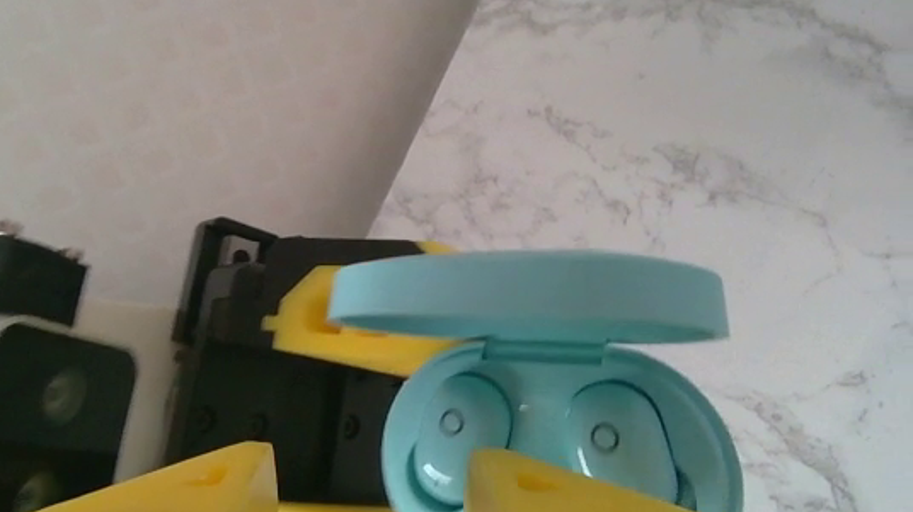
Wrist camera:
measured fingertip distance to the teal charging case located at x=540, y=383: 3.5 cm
